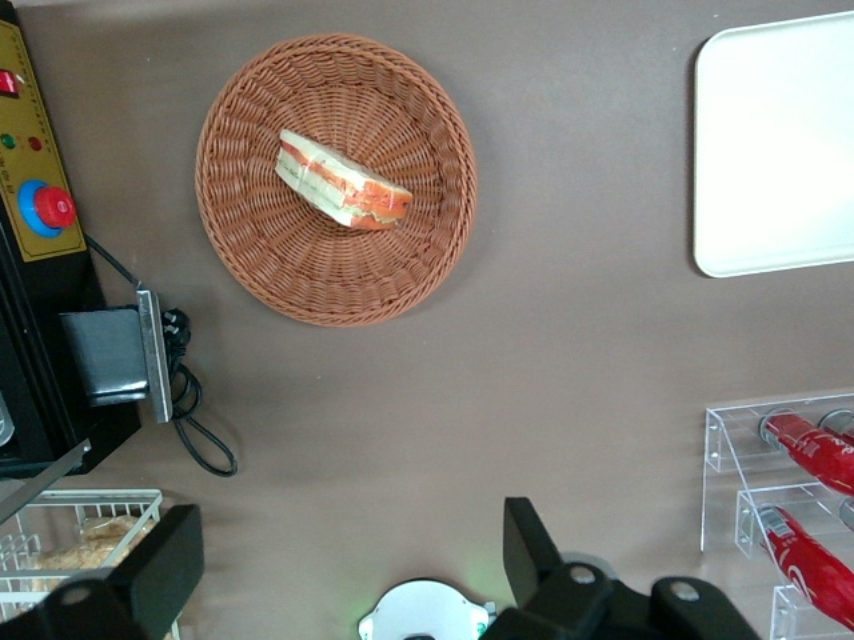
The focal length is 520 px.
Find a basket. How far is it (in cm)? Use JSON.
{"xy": [351, 94], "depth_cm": 55.2}
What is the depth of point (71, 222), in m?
0.560
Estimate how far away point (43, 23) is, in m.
0.543
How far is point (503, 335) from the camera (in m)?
0.635
